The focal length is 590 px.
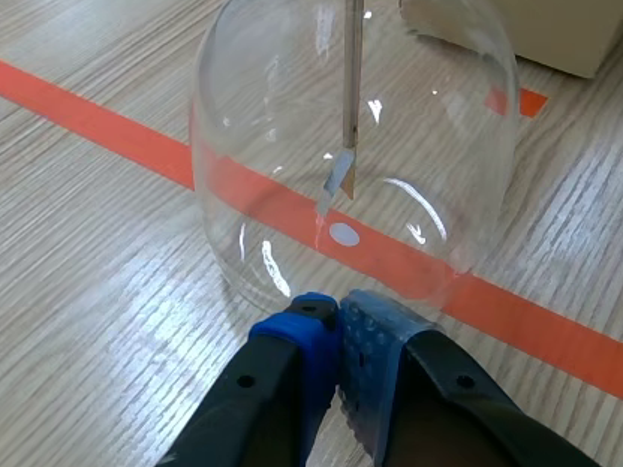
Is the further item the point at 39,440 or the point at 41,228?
the point at 41,228

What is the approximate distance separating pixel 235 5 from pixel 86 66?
0.17m

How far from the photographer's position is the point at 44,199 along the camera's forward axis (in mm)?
229

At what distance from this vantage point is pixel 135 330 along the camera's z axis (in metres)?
0.19

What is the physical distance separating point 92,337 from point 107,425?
3.3cm

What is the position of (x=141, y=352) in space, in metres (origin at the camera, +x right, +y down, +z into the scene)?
(-0.054, 0.038, 0.183)

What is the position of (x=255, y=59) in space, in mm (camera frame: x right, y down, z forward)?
(-13, -39, 138)

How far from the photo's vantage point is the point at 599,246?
0.703 feet

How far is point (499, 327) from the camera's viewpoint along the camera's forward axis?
19.0 cm

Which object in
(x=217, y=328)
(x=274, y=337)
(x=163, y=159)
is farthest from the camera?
(x=163, y=159)

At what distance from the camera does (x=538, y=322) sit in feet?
0.63

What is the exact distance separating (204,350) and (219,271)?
32 millimetres

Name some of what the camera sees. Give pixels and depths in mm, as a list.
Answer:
- flask [259,148]: 150 mm

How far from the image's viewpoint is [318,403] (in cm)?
13.6

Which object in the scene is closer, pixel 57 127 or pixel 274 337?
pixel 274 337

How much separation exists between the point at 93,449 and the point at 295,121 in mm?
107

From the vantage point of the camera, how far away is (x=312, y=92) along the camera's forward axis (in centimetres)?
14.0

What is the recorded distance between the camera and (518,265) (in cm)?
20.8
